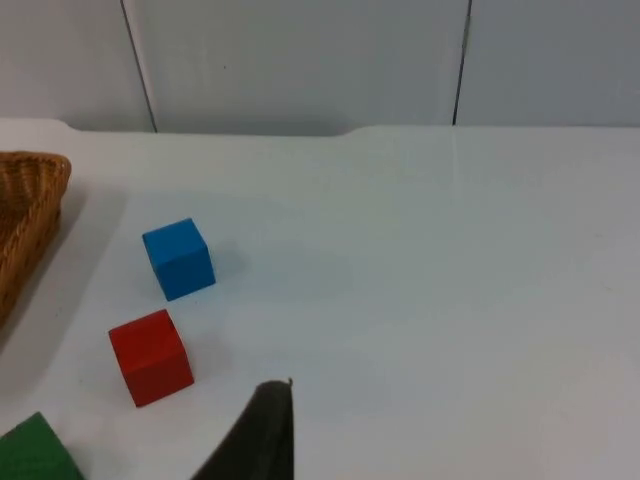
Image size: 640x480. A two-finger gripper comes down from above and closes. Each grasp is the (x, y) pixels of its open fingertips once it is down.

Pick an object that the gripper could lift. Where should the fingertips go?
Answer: [[110, 380], [194, 345]]

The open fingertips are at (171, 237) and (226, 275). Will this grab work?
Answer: Yes

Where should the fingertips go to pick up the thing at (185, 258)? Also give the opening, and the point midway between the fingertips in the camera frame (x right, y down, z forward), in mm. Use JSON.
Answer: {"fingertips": [[143, 277], [214, 251]], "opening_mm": 72, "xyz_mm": [-135, 7, 594]}

